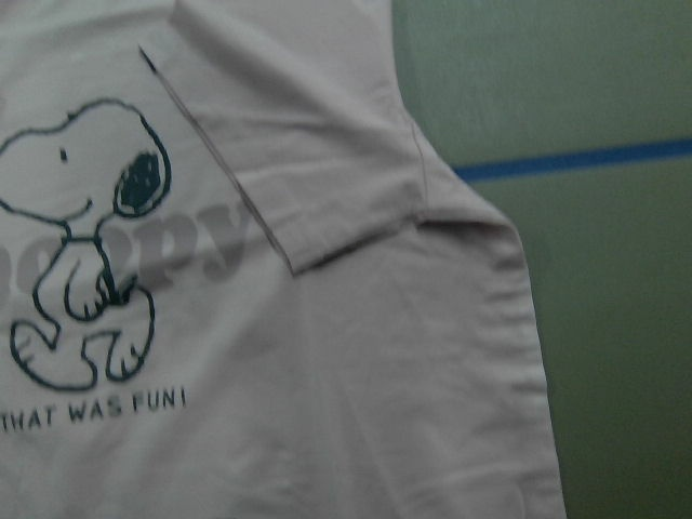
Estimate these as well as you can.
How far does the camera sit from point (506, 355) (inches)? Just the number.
10.2
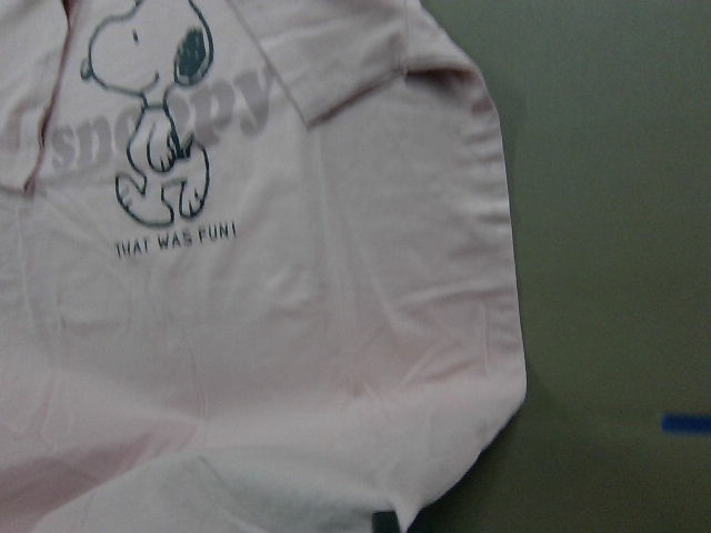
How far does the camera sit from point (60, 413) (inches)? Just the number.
16.6
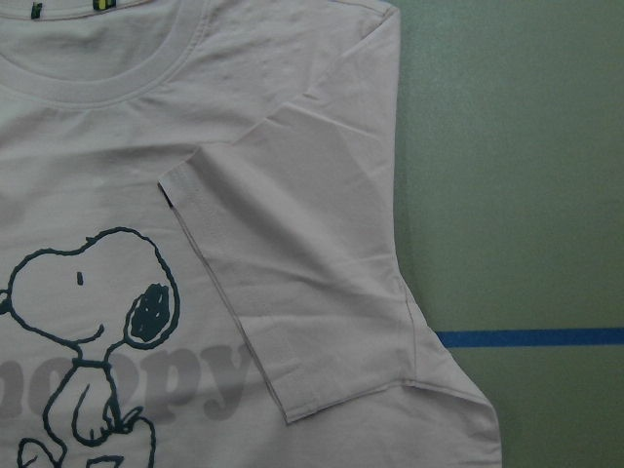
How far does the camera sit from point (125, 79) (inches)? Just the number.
12.2
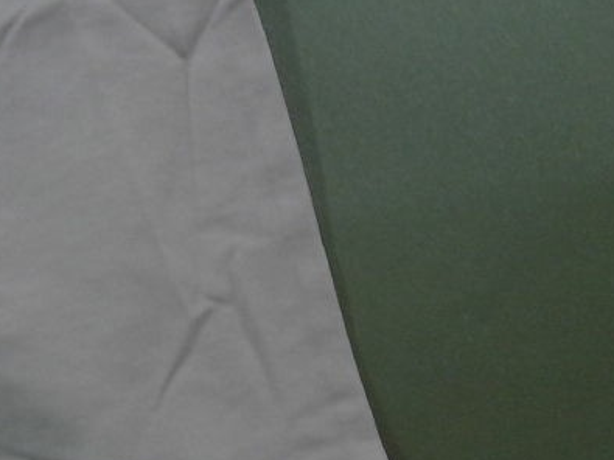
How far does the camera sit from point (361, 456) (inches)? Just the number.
7.2
